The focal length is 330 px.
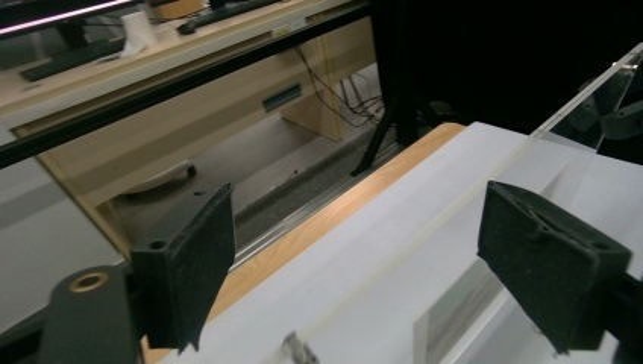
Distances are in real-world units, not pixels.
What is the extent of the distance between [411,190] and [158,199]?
5.083 feet

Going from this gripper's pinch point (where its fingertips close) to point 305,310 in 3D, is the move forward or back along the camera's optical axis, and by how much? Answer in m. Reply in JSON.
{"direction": "forward", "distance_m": 0.276}

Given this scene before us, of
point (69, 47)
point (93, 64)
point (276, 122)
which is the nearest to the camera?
point (93, 64)

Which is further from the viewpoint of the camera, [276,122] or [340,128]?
[276,122]

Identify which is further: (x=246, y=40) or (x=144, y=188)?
(x=144, y=188)

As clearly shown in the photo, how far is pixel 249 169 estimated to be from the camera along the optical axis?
5.807 ft

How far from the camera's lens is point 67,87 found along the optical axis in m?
1.010

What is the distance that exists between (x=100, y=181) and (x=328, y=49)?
109.8 cm

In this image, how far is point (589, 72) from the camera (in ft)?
2.680

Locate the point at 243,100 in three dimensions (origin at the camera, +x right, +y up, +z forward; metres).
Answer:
(-0.334, 0.346, 1.398)

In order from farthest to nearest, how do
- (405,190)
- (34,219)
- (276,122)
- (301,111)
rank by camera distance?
(276,122) → (301,111) → (34,219) → (405,190)

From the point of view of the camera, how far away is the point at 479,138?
0.589 m

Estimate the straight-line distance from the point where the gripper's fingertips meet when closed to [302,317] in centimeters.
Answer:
31.0

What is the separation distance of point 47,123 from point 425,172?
3.656 ft

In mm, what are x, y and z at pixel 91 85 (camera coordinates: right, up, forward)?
(-708, 297, 1004)

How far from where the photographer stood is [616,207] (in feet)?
1.380

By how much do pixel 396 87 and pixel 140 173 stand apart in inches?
42.19

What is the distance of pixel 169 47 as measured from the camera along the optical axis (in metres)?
1.121

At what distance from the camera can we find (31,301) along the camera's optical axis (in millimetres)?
1153

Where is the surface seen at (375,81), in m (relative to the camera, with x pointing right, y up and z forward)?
(0.367, 0.696, 2.262)

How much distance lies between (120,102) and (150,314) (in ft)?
3.050

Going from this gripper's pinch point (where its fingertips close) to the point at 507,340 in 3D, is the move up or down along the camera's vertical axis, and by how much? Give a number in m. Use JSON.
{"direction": "down", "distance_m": 0.148}

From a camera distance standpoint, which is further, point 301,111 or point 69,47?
point 301,111

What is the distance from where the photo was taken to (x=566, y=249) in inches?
2.65

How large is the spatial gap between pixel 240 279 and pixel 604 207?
0.493m

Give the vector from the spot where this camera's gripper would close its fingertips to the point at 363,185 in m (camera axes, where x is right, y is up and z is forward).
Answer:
(0.061, 0.001, 0.454)

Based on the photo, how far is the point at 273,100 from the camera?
1.496 m
